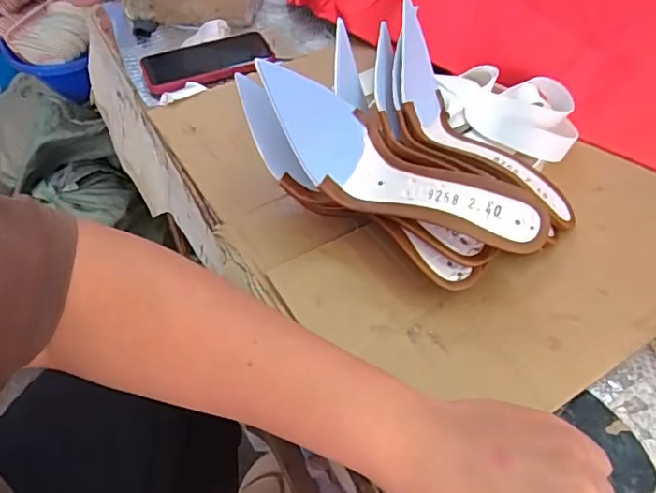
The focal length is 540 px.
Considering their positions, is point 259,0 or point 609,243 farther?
point 259,0

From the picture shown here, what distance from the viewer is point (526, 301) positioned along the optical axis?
426 millimetres

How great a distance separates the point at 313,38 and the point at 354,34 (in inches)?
2.38

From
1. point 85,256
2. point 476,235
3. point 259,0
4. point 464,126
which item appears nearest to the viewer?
point 85,256

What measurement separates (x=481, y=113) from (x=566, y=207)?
12.2 cm

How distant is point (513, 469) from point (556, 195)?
0.948ft

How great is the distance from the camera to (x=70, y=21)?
1.002 m

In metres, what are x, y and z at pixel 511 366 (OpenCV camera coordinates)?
(0.131, 0.086, 0.389)

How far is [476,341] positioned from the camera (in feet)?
1.330

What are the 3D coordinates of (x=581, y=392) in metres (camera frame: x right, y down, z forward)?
(0.177, 0.102, 0.381)

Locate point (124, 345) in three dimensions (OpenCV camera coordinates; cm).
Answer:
(-10.7, 5.2, 28.1)

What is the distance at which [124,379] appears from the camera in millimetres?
301

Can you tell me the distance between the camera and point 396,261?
1.535 feet

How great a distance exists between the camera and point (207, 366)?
277 mm

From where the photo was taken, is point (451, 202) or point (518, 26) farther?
point (518, 26)

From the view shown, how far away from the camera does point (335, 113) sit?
0.436 m

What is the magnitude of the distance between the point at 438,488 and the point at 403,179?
0.243 metres

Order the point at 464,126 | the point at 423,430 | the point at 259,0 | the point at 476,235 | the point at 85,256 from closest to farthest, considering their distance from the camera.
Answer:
the point at 423,430 < the point at 85,256 < the point at 476,235 < the point at 464,126 < the point at 259,0

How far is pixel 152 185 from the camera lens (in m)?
0.817

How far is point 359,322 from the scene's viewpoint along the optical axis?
1.403 feet

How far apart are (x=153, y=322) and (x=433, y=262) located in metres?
0.226

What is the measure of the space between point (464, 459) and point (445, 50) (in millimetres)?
485

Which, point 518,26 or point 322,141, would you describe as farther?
point 518,26
